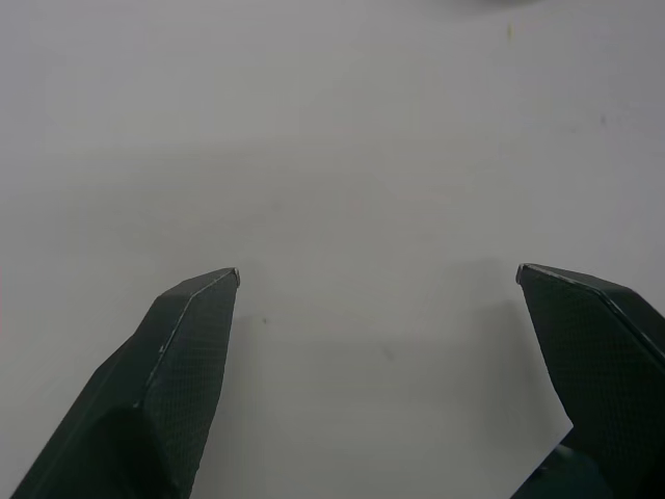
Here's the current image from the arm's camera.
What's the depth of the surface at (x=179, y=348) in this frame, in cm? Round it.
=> The camera is 7 cm from the surface at (x=179, y=348).
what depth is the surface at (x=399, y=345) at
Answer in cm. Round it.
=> Looks like 11 cm.
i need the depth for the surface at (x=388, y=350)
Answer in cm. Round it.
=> Approximately 11 cm.
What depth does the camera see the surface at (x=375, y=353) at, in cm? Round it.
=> The surface at (x=375, y=353) sits about 11 cm away.
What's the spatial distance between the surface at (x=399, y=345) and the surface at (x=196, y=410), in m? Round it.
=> ~0.06 m
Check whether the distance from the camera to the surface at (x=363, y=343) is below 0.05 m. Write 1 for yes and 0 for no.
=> 0
